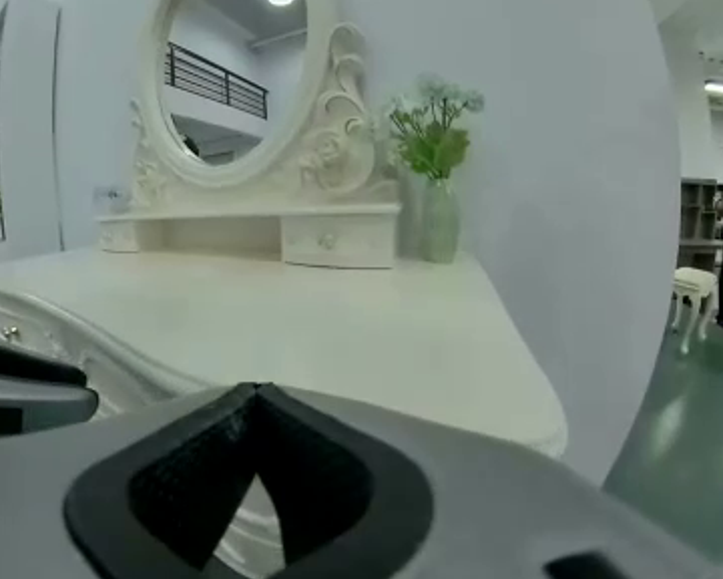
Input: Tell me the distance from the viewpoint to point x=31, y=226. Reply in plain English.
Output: Close to 70.3 cm.
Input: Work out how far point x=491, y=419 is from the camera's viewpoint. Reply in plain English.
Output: Maybe 15.4 cm.
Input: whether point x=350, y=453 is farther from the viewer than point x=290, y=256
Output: Nope
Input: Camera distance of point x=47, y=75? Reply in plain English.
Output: I'd say 59.3 cm.
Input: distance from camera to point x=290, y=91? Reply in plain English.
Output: Its depth is about 52.6 cm.
